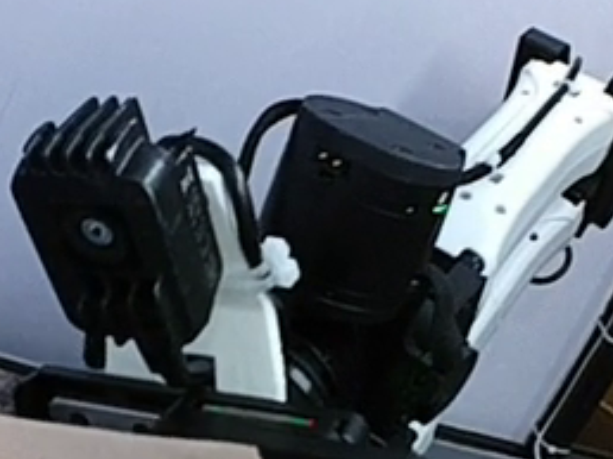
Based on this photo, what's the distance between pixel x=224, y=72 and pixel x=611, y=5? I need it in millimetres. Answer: My estimate is 296 millimetres.
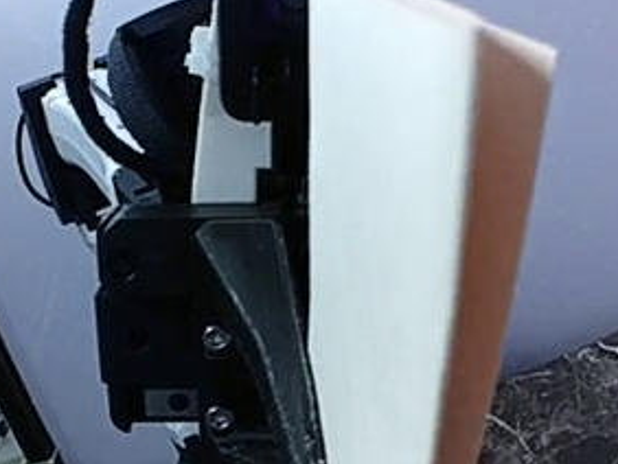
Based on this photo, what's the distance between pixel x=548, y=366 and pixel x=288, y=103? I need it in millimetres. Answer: My estimate is 698 millimetres.
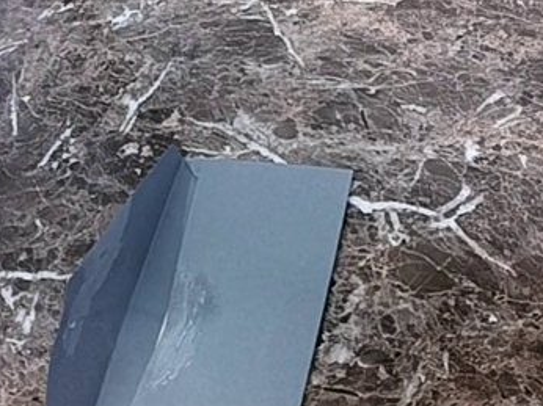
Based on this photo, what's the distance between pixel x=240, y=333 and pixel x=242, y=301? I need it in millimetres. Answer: My estimate is 17 millimetres.
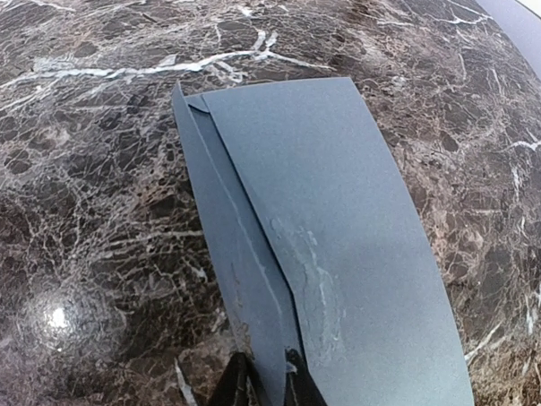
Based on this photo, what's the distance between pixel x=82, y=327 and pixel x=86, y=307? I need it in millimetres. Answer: My estimate is 9 millimetres.
